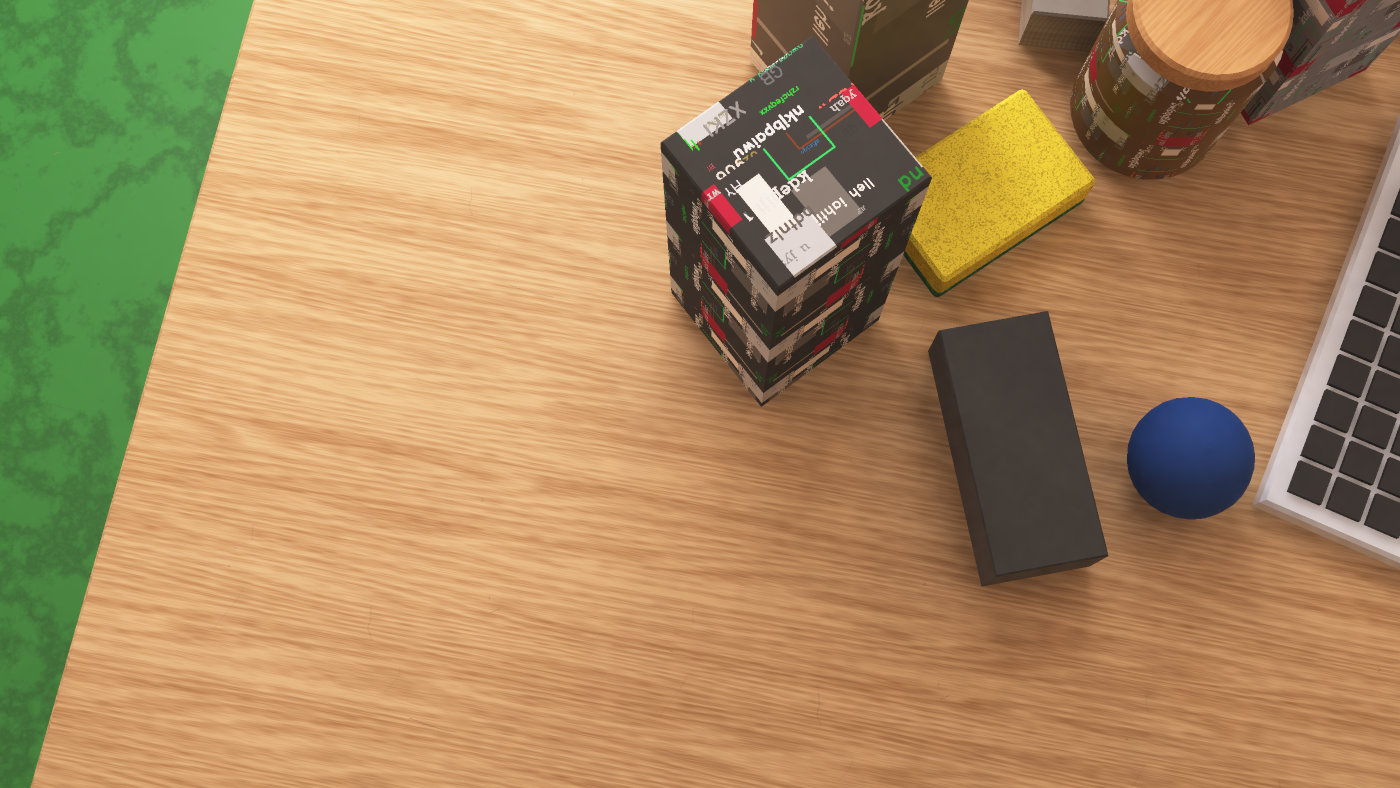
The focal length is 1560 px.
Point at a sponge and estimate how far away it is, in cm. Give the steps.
Pixel: (992, 191)
Opposite edges: (946, 137), (1017, 245)
Apparent size = sqrt((1017 - 946)^2 + (245 - 137)^2) = 129 px
Real size ≈ 6.3 cm
Distance = focal length * real size / apparent size = 1560 * 6.3 / 129 = 76.2 cm
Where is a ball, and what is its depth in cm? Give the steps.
Pixel: (1190, 458)
Opposite edges: (1146, 414), (1235, 502)
Apparent size = sqrt((1235 - 1146)^2 + (502 - 414)^2) = 125 px
Real size ≈ 5.5 cm
Distance = focal length * real size / apparent size = 1560 * 5.5 / 125 = 68.6 cm
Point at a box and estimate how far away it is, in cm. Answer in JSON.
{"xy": [787, 218], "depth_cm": 58.2}
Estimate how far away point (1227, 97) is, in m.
0.693
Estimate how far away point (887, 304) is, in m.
0.773
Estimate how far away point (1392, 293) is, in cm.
75.8
